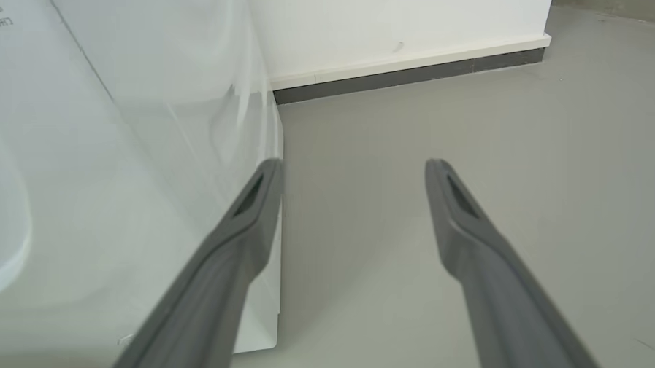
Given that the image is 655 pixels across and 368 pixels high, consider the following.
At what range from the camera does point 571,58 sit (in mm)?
860

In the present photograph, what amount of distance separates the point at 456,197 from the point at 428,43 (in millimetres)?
821

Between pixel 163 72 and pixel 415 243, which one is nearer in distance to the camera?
pixel 163 72

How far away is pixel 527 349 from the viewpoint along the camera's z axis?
2.50 inches

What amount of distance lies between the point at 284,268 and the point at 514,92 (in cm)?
65.1

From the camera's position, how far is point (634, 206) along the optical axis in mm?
573

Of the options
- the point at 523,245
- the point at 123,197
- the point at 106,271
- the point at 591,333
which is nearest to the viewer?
the point at 123,197

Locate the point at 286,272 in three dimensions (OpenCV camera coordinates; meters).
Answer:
(-0.065, 0.141, 0.605)

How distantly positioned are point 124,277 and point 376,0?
68.9 cm

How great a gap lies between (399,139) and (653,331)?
20.04 inches

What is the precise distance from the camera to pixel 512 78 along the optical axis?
844mm

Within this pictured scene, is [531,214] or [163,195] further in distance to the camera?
[531,214]

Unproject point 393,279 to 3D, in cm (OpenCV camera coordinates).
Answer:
(10.2, 14.6, 56.8)

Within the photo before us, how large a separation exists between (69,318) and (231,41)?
377 millimetres

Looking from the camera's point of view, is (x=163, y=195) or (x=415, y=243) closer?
(x=163, y=195)

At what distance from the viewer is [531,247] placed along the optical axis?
560 mm

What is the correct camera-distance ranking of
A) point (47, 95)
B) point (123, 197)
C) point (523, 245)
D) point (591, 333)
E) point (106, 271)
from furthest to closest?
1. point (523, 245)
2. point (591, 333)
3. point (106, 271)
4. point (123, 197)
5. point (47, 95)

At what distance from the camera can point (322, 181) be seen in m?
0.724

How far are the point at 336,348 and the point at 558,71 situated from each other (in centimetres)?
81.8

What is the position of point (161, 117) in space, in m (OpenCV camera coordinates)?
(-0.118, -0.048, 0.259)

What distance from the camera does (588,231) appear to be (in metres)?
0.560

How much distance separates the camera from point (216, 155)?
36.8cm

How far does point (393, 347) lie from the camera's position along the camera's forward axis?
505 mm
